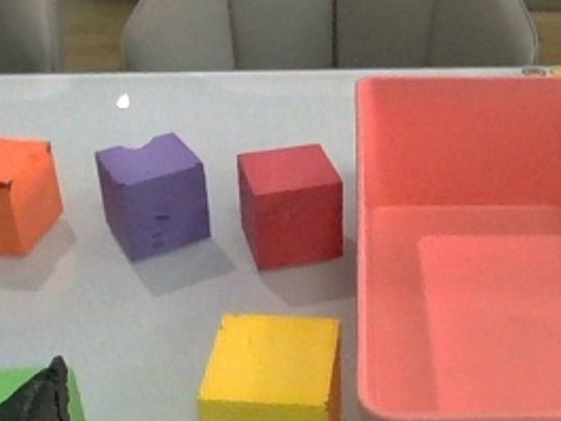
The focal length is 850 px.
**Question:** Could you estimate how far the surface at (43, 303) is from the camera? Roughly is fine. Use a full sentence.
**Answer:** Measured from the camera, the surface at (43, 303) is 56 cm away.

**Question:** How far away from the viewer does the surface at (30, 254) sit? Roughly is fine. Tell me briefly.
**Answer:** The surface at (30, 254) sits 60 cm from the camera.

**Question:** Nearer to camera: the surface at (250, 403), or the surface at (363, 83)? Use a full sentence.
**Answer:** The nearer to the camera, of the surface at (250, 403) and the surface at (363, 83), is the surface at (250, 403).

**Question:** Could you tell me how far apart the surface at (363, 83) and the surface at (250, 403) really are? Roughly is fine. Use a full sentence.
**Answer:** The segment joining the surface at (363, 83) and the surface at (250, 403) has a length of 27 cm.

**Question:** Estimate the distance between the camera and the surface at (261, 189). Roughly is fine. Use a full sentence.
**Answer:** The estimated depth of the surface at (261, 189) from the camera is 54 cm.

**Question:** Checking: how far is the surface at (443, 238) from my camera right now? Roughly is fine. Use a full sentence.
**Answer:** The surface at (443, 238) appears at a camera distance of 60 cm.

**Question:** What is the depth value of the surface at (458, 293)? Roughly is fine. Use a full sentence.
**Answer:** From where the picture was taken, the surface at (458, 293) is about 54 cm away.

